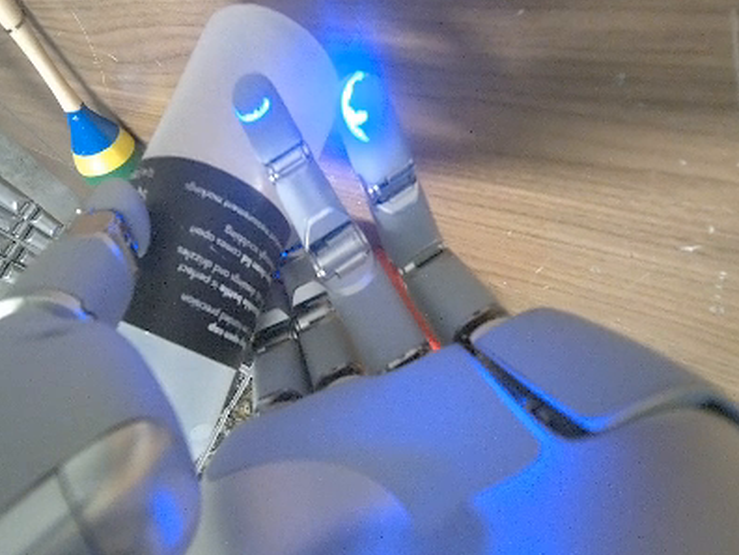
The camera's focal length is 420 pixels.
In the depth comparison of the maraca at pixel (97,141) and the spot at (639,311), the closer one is the spot at (639,311).
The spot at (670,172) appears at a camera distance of 14.5 cm.
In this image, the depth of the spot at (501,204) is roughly 19.8 cm.
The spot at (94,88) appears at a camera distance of 33.8 cm.
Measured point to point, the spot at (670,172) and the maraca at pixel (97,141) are 38.1 cm apart.
